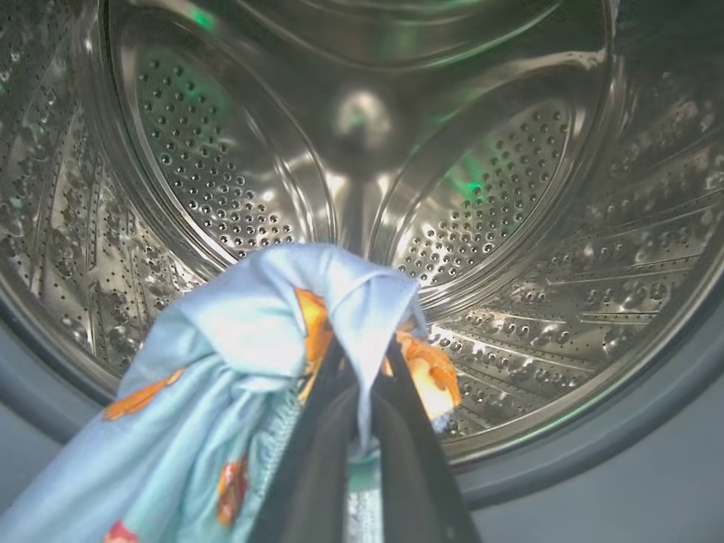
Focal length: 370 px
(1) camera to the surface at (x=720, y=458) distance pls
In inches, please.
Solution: The surface at (x=720, y=458) sits about 5.1 inches away.
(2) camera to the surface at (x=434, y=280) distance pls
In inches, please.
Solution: The surface at (x=434, y=280) sits about 17.4 inches away.
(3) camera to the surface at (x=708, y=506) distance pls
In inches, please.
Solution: The surface at (x=708, y=506) sits about 5.0 inches away.
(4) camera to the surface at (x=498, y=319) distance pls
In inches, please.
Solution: The surface at (x=498, y=319) sits about 15.4 inches away.
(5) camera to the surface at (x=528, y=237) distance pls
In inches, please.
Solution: The surface at (x=528, y=237) sits about 15.8 inches away.
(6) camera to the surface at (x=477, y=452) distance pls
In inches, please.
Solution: The surface at (x=477, y=452) sits about 8.3 inches away.
